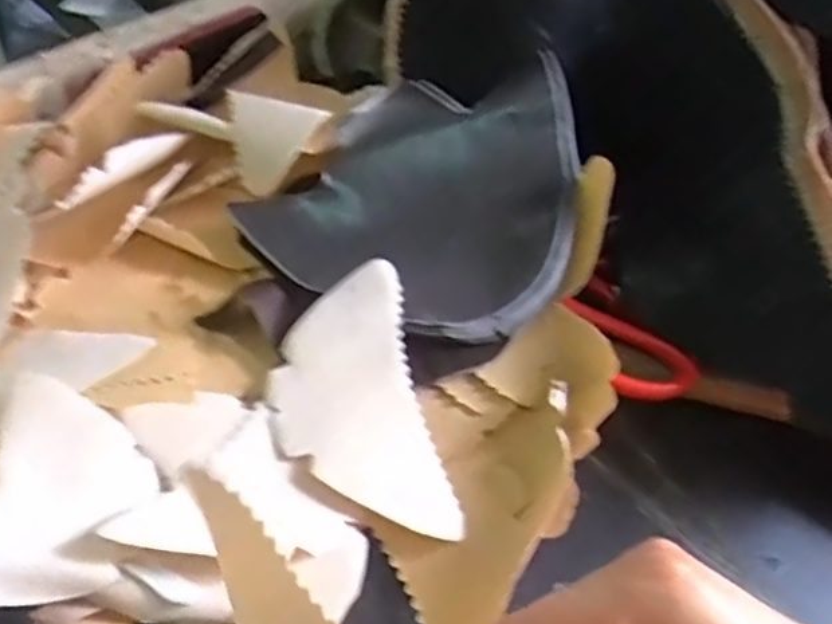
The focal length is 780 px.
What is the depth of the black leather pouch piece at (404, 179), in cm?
44.9
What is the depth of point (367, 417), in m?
0.373
